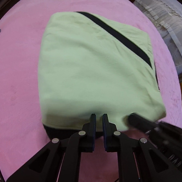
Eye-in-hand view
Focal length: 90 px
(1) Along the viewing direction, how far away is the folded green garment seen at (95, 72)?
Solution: 134 millimetres.
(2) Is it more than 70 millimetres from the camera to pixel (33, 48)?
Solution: Yes.
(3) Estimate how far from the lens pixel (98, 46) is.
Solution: 140 millimetres.
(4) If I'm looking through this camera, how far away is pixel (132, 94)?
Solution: 140 millimetres.
